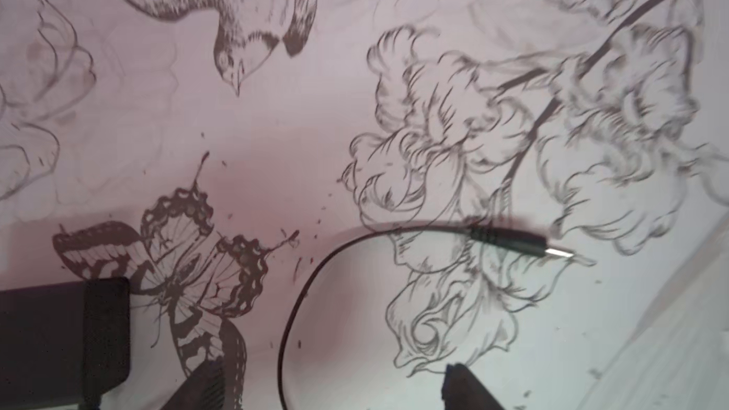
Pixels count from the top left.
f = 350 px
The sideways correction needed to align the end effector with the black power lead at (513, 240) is 7.2 cm right.
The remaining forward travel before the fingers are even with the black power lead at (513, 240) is 5.0 cm.
